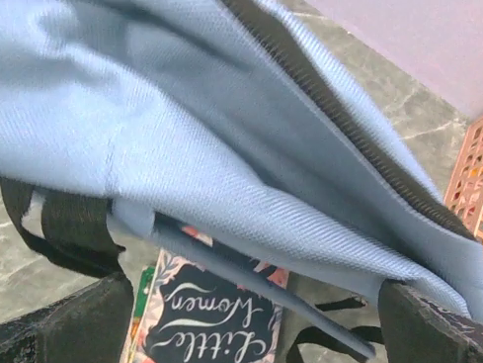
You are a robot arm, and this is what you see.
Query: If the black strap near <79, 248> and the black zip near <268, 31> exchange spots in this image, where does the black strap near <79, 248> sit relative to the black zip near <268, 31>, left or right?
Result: Right.
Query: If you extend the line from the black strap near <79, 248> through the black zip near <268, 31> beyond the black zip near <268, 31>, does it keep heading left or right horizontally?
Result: Right.
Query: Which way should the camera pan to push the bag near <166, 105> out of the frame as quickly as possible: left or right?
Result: Right.
